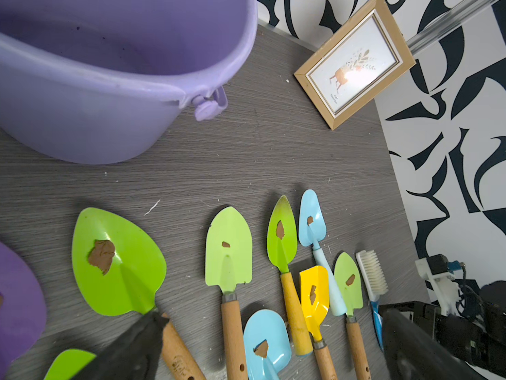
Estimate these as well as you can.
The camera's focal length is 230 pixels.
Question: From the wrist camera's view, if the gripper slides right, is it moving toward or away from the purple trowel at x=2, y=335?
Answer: Away from

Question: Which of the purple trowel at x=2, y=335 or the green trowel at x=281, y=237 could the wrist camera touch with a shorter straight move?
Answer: The purple trowel

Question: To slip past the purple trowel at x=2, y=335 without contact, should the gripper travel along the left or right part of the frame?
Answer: Right

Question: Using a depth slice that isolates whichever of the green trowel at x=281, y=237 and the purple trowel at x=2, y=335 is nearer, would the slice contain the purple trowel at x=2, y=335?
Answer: Yes

